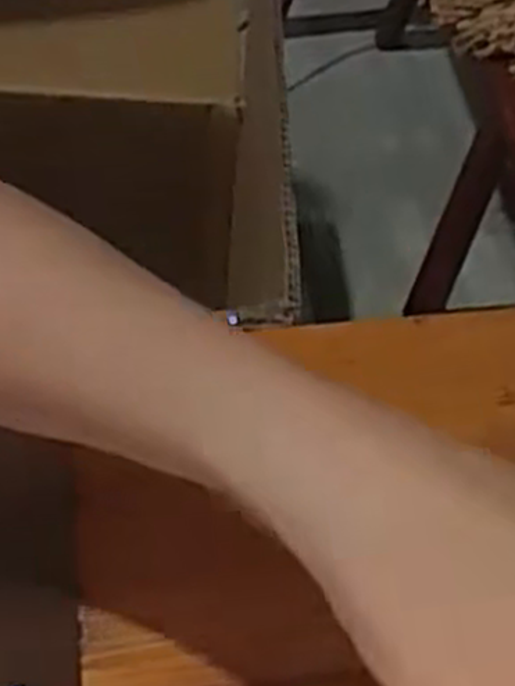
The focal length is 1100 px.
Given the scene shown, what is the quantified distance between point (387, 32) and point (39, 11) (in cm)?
86.0

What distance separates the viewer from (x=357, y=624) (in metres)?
0.236

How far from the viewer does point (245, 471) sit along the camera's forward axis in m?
0.254

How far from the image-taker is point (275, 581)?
435 mm

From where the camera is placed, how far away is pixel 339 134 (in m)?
1.690

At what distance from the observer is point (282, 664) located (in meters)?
0.414

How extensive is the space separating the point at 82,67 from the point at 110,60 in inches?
1.09

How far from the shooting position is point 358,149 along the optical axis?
5.522 ft

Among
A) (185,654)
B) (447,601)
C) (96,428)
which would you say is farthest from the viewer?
(185,654)

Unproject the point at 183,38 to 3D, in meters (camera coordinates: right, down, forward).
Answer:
(-0.072, -0.301, 1.100)

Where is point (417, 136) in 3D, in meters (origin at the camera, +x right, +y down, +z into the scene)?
(0.247, -0.318, 1.691)

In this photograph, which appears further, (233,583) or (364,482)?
(233,583)

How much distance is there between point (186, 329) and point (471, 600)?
0.339 ft

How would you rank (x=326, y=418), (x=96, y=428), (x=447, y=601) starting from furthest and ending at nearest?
(x=96, y=428) → (x=326, y=418) → (x=447, y=601)

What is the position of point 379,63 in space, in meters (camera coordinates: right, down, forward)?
(0.196, -0.449, 1.762)

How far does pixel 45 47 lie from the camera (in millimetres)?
1097

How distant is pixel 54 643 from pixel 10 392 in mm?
482

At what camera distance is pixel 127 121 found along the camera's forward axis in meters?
1.079

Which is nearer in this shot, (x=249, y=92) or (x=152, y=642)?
(x=152, y=642)

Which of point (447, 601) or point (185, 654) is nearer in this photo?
point (447, 601)

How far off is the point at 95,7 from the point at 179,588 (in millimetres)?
842

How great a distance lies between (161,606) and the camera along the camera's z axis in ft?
1.412

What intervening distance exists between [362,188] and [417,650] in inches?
57.06
